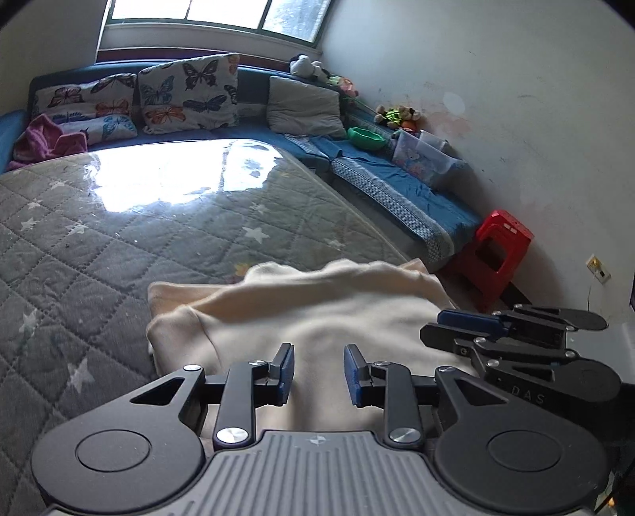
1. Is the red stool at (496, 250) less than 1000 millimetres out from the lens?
no
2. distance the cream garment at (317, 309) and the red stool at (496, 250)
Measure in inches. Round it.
64 inches
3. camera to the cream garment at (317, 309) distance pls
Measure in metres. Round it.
0.22 metres
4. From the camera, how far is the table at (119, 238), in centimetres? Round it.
23 centimetres
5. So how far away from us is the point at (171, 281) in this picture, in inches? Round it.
9 inches
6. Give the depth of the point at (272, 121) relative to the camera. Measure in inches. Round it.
67 inches
